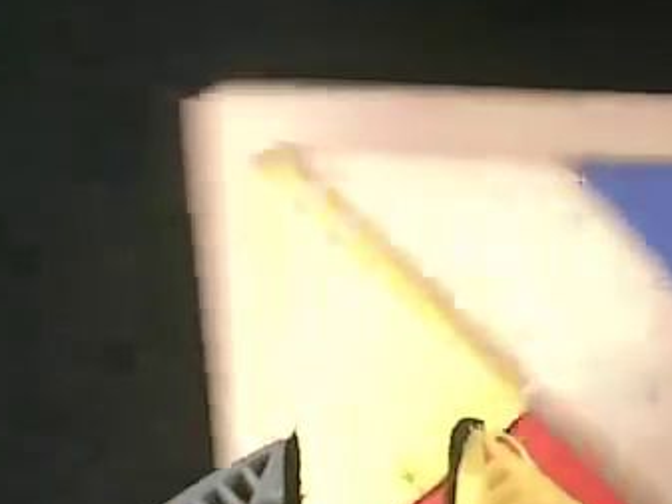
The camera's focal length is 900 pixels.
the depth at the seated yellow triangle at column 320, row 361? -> 170 mm.
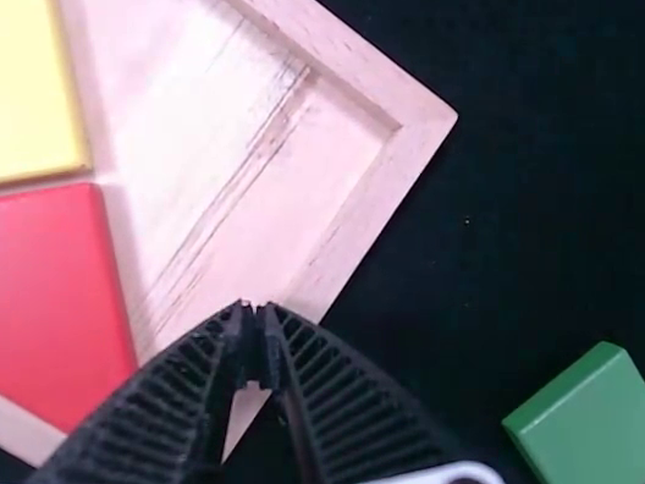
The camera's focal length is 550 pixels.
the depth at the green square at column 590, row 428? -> 141 mm.
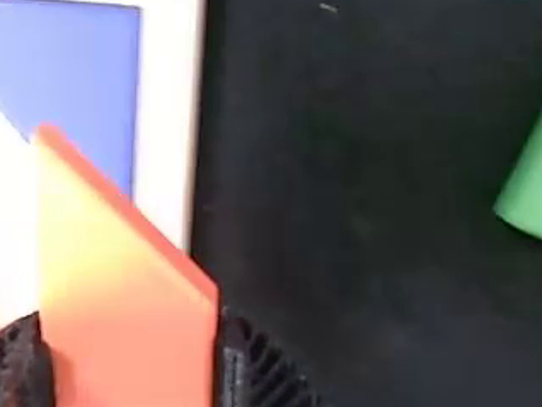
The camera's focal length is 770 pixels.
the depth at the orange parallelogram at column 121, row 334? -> 120 mm.
